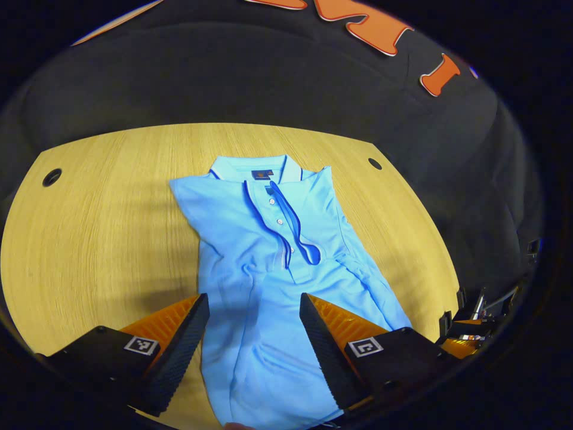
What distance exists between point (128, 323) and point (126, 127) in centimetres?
45.1

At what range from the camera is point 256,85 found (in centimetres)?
31.9

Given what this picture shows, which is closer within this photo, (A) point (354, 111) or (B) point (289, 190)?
(B) point (289, 190)

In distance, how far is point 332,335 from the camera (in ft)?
0.280

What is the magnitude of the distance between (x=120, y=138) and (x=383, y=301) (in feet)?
2.089

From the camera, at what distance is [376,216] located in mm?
386

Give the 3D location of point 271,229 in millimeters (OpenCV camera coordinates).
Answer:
(-20, 22, 252)

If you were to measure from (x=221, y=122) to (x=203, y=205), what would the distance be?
29.5 cm

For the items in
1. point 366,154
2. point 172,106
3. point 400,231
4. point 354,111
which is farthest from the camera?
point 366,154

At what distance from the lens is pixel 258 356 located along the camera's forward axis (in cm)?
15.7

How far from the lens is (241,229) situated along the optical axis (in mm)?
241

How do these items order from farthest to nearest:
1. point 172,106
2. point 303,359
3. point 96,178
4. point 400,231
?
point 400,231
point 172,106
point 96,178
point 303,359

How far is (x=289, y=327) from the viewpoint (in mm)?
193

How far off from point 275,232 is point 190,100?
1.177 feet

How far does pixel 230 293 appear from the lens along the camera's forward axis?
0.625ft

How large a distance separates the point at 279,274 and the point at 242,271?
0.159 ft

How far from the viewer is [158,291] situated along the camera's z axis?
0.537 ft

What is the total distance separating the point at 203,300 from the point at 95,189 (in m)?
0.286

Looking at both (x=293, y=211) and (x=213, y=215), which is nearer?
(x=213, y=215)

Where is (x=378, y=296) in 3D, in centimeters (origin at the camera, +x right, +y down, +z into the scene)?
(15.2, 14.2, 25.3)

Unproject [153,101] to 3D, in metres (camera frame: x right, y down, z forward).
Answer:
(-0.260, -0.277, 0.257)

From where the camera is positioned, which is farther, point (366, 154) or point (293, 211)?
point (366, 154)

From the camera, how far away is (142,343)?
5.0 cm
